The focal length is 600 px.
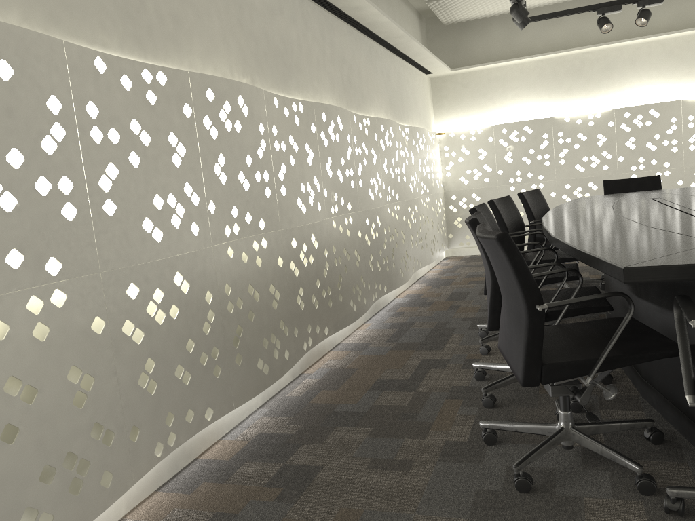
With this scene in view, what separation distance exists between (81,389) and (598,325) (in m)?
1.59

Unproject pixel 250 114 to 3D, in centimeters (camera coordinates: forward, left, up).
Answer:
(262, 42, 63)

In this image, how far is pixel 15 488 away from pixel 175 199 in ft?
3.34

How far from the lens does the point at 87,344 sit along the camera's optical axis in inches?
66.3

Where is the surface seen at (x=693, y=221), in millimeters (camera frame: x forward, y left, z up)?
(2279, -1310, 148)

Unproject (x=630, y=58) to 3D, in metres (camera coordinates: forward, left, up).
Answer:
(6.04, -2.84, 2.03)

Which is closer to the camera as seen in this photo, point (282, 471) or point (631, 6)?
point (282, 471)

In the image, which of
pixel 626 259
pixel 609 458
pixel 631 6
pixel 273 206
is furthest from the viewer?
pixel 631 6

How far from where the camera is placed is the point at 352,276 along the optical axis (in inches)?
147

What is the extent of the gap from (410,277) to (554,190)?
2262mm

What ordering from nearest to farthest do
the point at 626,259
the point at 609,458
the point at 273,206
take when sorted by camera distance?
the point at 626,259 < the point at 609,458 < the point at 273,206

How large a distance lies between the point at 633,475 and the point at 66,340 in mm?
1654

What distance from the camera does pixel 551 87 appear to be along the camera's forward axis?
249 inches

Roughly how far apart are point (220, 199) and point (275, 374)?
82 centimetres

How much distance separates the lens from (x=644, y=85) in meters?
6.04

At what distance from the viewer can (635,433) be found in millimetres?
2028

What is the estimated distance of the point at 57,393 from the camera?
1571mm

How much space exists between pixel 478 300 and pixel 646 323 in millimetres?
2176

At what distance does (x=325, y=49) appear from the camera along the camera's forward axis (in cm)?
371

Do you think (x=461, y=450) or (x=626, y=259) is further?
(x=461, y=450)

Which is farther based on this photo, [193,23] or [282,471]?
[193,23]

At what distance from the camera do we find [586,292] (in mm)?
2485

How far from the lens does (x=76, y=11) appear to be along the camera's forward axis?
70.6 inches
